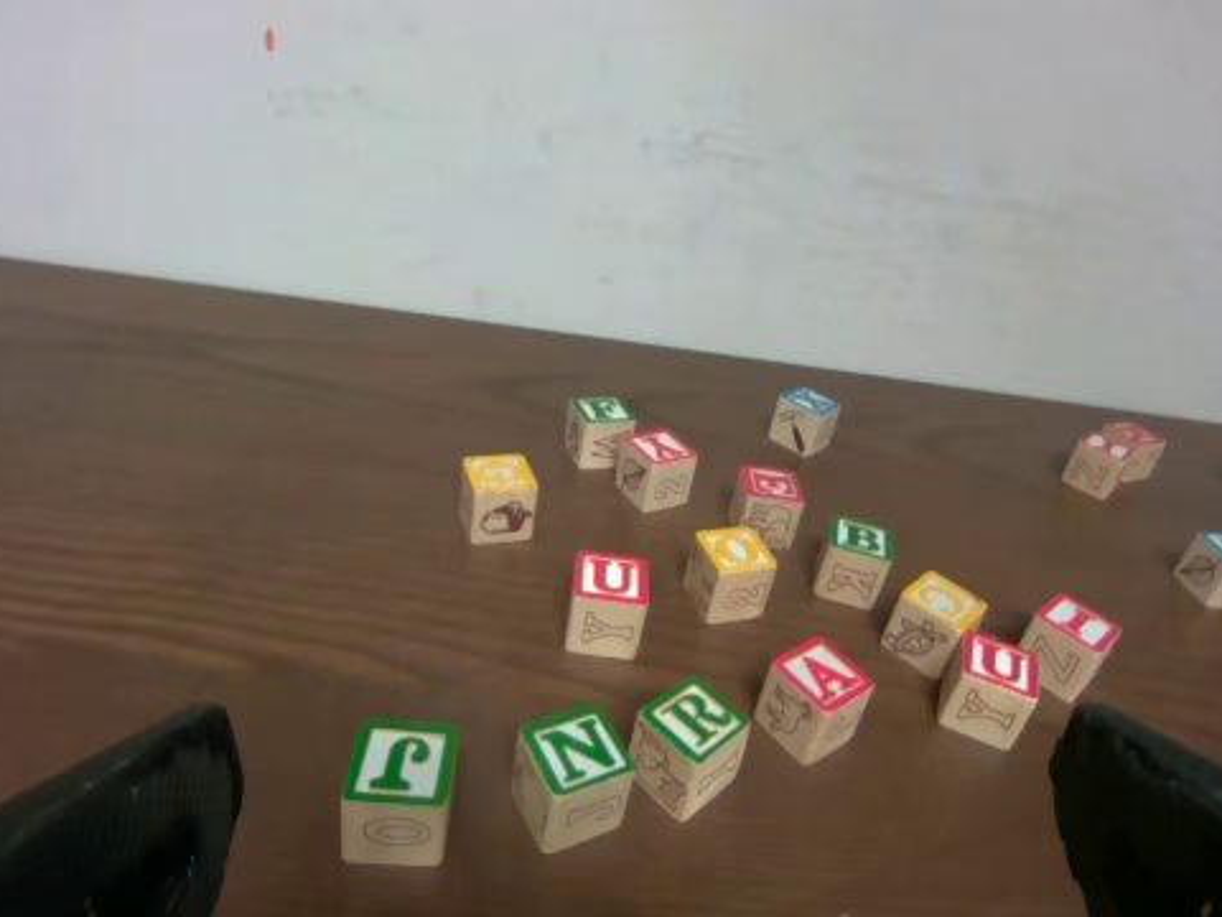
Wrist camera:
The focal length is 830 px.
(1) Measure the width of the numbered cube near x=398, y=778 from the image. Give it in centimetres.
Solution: 3.0 centimetres
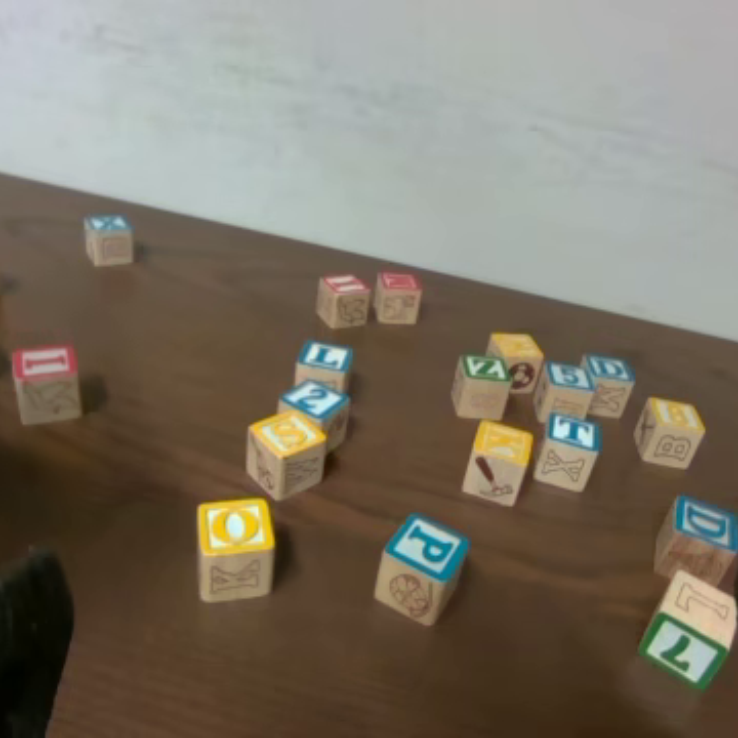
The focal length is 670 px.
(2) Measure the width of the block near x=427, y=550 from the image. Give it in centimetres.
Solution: 3.3 centimetres
